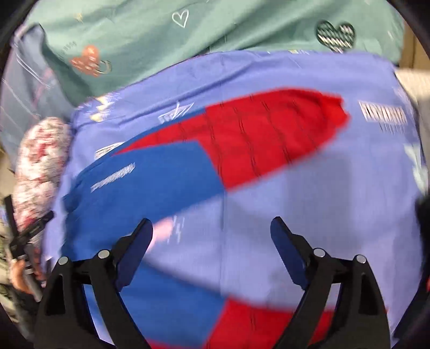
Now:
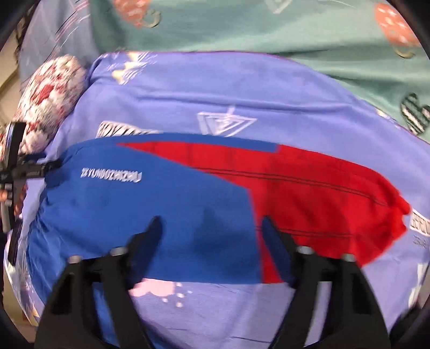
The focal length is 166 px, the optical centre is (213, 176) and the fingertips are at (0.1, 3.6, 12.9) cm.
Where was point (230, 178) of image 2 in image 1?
[185, 138]
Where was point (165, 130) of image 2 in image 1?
[140, 133]
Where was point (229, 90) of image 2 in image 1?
[175, 92]
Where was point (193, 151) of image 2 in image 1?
[159, 135]
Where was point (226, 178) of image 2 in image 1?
[182, 140]
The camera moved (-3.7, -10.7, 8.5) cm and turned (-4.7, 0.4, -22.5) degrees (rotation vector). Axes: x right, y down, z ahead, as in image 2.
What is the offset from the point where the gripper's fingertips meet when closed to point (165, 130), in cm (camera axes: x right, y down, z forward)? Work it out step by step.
Same point in image 1: (140, 133)
Lens distortion: too large to triangulate
Depth by eye ≈ 24.3 cm
Right of the camera ≈ -7.4 cm
Down from the camera ≈ -7.0 cm
From the fingertips = (right, down, depth) − fingertips = (-7.4, -7.0, 24.3) − (0.1, 3.6, 12.9) = (-7.5, -10.6, 11.4) cm
Between the fingers? no
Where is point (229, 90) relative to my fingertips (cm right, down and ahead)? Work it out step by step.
Same point in image 1: (175, 92)
Lens distortion: too large to triangulate
Depth by eye ≈ 26.3 cm
Right of the camera ≈ 2.8 cm
Down from the camera ≈ -15.0 cm
From the fingertips = (right, down, depth) − fingertips = (2.8, -15.0, 26.3) − (0.1, 3.6, 12.9) = (2.7, -18.6, 13.4) cm
Between the fingers? no
